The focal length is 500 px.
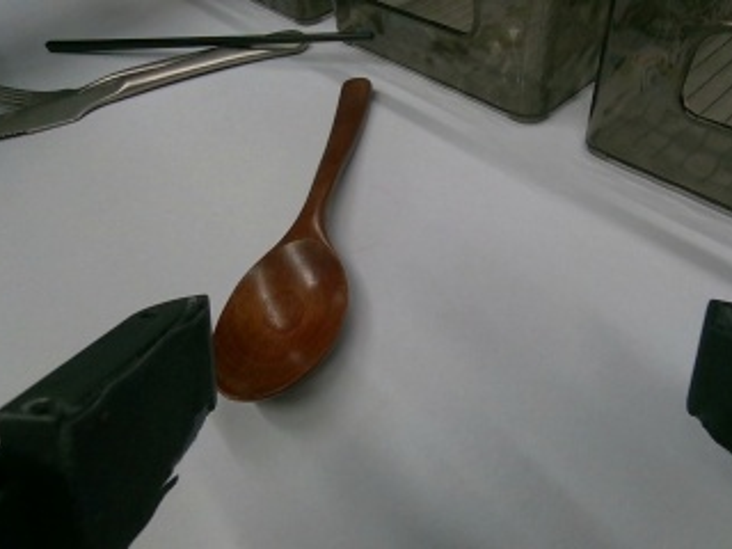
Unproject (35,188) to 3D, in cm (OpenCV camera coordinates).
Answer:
(-15.8, -4.1, 24.7)

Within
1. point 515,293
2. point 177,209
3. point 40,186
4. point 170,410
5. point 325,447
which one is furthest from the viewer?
point 40,186

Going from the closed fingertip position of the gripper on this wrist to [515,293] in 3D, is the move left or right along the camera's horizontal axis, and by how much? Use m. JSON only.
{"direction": "right", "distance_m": 0.034}

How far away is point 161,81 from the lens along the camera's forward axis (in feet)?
0.962

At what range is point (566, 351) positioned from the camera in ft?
0.484

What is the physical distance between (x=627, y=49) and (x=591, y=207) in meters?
0.057

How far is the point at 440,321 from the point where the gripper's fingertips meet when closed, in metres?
0.052

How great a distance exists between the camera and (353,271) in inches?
7.16

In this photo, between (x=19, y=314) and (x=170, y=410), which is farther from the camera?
(x=19, y=314)

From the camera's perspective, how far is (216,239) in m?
0.205

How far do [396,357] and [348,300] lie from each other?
2.5cm

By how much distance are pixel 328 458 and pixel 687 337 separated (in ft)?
0.369

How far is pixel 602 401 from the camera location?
0.136 m

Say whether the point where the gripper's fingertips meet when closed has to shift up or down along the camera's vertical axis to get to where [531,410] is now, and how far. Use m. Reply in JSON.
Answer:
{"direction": "down", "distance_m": 0.030}

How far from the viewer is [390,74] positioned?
26.5 centimetres

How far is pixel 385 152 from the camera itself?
223 mm

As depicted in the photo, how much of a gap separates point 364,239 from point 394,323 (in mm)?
42

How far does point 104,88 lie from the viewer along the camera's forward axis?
0.964ft

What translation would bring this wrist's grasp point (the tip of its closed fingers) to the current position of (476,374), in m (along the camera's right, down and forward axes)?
(0.017, 0.021, 0.037)

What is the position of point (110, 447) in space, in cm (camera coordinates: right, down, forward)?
(-3.1, 2.1, 6.3)

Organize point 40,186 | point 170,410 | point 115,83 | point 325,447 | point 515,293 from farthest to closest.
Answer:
point 115,83, point 40,186, point 515,293, point 325,447, point 170,410

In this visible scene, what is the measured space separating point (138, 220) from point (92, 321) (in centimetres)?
5.2

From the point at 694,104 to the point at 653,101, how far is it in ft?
0.048

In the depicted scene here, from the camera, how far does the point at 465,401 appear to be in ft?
0.471

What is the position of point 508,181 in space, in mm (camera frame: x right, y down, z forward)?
(58, -38, 199)

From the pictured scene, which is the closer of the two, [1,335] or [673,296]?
[673,296]
